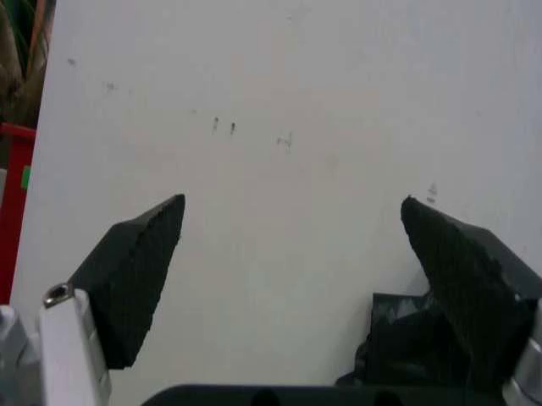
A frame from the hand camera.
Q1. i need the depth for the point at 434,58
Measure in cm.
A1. 49.2 cm

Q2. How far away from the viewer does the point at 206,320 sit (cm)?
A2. 47.3 cm

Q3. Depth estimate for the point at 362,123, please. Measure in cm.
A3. 48.7 cm

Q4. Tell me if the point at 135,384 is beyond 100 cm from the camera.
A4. nope

